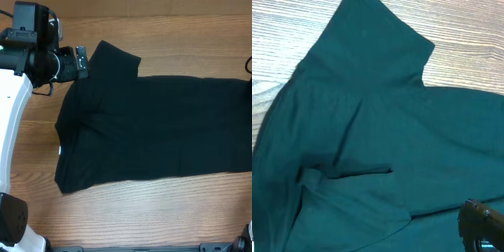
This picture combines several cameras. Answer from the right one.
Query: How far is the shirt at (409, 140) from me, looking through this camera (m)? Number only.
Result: 0.362
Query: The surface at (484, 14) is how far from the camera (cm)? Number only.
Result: 41.8
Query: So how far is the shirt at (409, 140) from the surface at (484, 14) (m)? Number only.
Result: 0.264
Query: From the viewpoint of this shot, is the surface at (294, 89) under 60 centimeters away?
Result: yes
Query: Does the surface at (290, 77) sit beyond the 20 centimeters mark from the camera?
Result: yes
